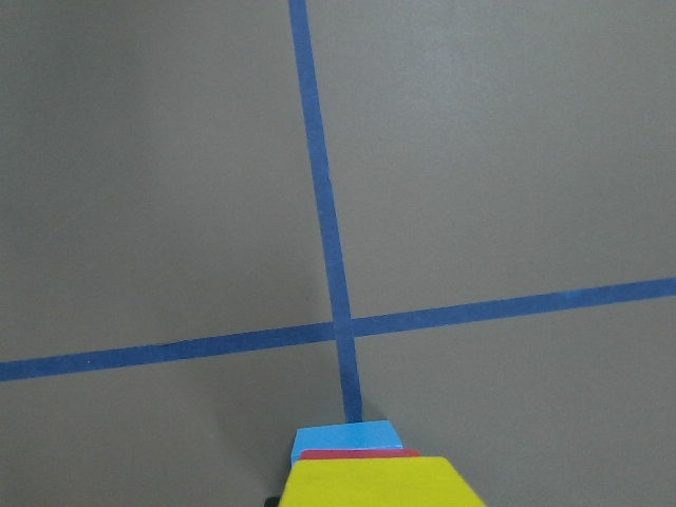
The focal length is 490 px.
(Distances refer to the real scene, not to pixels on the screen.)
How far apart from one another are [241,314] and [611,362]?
20.2cm

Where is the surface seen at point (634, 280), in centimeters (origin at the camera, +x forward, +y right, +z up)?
(27.0, 16.3, -1.4)

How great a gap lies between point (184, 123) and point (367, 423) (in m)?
0.19

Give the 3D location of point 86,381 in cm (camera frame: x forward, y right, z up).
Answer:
(26.0, -13.4, -6.7)

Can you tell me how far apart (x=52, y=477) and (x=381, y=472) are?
202 millimetres

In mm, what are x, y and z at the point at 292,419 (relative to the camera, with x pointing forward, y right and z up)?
(260, -24, -87)

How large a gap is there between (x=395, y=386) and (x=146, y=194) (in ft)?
0.56

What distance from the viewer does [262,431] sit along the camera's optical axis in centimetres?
25.9

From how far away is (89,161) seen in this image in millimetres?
272

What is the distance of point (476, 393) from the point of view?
10.34 inches

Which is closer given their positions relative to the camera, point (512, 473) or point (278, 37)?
point (512, 473)

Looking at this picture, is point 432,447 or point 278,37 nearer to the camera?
point 432,447

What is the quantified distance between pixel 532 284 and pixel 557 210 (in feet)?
0.14

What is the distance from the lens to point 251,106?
0.28 m

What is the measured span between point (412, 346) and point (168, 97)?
0.637 ft

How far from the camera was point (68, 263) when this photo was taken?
10.49 inches

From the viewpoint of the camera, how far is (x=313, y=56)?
280 mm

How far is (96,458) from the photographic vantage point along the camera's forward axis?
0.842 ft

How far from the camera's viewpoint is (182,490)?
256mm

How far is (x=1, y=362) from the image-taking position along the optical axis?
261mm
